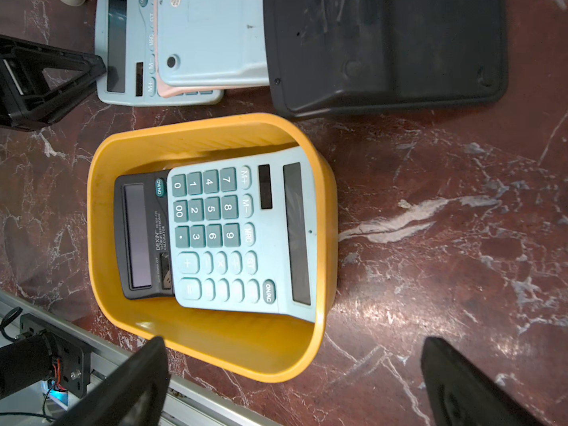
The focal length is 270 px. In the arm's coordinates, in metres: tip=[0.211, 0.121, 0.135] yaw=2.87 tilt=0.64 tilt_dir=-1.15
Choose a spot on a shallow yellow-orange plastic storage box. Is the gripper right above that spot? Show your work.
Shallow yellow-orange plastic storage box: pixel (261, 346)
Spot straight below the gripper: (365, 270)
Gap right in the image ≈ -0.068 m
Gap up in the image ≈ -0.050 m
Image right, in the arm's axes = (cos(yaw), sin(yaw)) = (cos(2.87), sin(2.87)) = (-0.963, 0.268)
Image up, in the arm's axes = (-sin(yaw), cos(yaw)) = (-0.268, -0.963)
Move = gap right · image right + gap up · image up = -0.068 · (-0.963, 0.268) + (-0.050) · (-0.268, -0.963) = (0.079, 0.030) m
Goal = tip + move = (0.211, 0.121) + (0.079, 0.030) = (0.290, 0.151) m
Distance to move = √(0.079² + 0.030²) = 0.085 m
Lined up (within 0.02 m)? 0.085 ≥ 0.02, so no
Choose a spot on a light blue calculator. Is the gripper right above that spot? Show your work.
Light blue calculator: pixel (125, 45)
Spot straight below the gripper: (365, 270)
Gap right in the image ≈ -0.245 m
Gap up in the image ≈ 0.205 m
Image right, in the arm's axes = (cos(yaw), sin(yaw)) = (cos(2.87), sin(2.87)) = (-0.963, 0.268)
Image up, in the arm's axes = (-sin(yaw), cos(yaw)) = (-0.268, -0.963)
Move = gap right · image right + gap up · image up = -0.245 · (-0.963, 0.268) + 0.205 · (-0.268, -0.963) = (0.181, -0.263) m
Goal = tip + move = (0.211, 0.121) + (0.181, -0.263) = (0.392, -0.142) m
Distance to move = √(0.181² + (-0.263)²) = 0.319 m
Lined up (within 0.02 m)? 0.319 ≥ 0.02, so no
